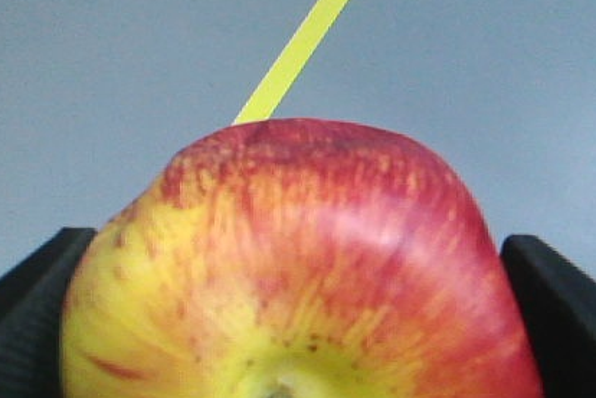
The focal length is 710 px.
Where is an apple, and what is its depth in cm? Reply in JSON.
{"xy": [297, 309], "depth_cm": 9.3}
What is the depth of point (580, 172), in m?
1.213
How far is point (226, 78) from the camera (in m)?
1.385
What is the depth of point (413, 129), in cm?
128.9
